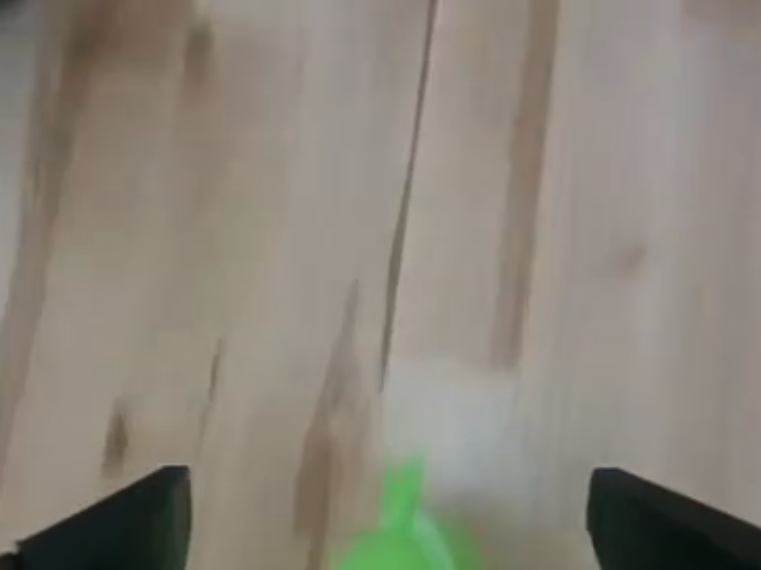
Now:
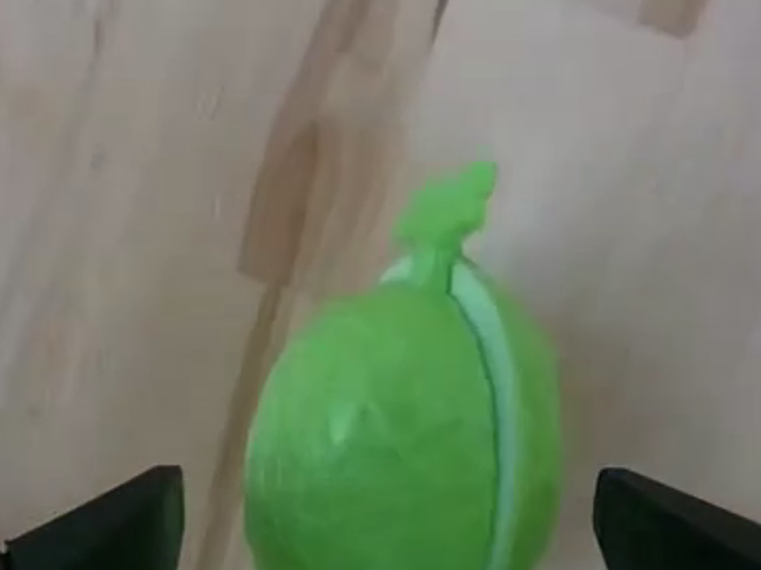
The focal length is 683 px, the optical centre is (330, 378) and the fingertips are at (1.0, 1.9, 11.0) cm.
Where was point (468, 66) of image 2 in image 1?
[404, 402]
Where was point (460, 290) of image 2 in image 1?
[417, 529]
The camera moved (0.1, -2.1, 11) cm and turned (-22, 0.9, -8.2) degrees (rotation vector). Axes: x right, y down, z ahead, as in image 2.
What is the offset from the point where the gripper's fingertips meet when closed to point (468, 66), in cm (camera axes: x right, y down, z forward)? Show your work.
In image 1: (404, 402)
Lens distortion: small
With the camera's turn undone = (404, 402) rotated by (22, -0.9, 8.2) degrees = (412, 141)
Shift in y = 141 − 66 = 75 px
Pixels from centre = 141 − 378 = -237 px
Depth = (focal length × move down − pixels from centre × move ahead) ÷ shift = (683 × (-2.1) − (-237) × 11) ÷ 75 = (-1434.3 − (-2607)) ÷ 75 = 1172.7 ÷ 75 = 15.6 cm
Right of the camera = (x − centre x) × depth ÷ focal length = (468 − 330) × 15.6 ÷ 683 = 3.2 cm
Down from the camera = (y − centre y) × depth ÷ focal length = (66 − 378) × 15.6 ÷ 683 = -7.1 cm
Offset = (right, down, depth) − fingertips = (3.2, -7.1, 15.6) − (1.0, 1.9, 11.0) = (2.2, -9.0, 4.6) cm
Would the fingertips close on that exact spot? no
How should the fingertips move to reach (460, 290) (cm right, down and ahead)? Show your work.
In image 1: (417, 529)
Lens distortion: small
With the camera's turn undone = (417, 529) rotated by (22, -0.9, 8.2) degrees = (402, 274)
Shift in x = 402 − 460 = -58 px
Pixels from centre = 402 − 330 = 72 px
Depth = (focal length × move right − pixels from centre × move ahead) ÷ shift = (683 × 0.1 − 72 × 11) ÷ (-58) = (68.3 − 792) ÷ (-58) = -723.7 ÷ (-58) = 12.5 cm
Right of the camera = (x − centre x) × depth ÷ focal length = (460 − 330) × 12.5 ÷ 683 = 2.4 cm
Down from the camera = (y − centre y) × depth ÷ focal length = (290 − 378) × 12.5 ÷ 683 = -1.6 cm
Offset = (right, down, depth) − fingertips = (2.4, -1.6, 12.5) − (1.0, 1.9, 11.0) = (1.4, -3.5, 1.5) cm
Would the fingertips close on that exact spot? no
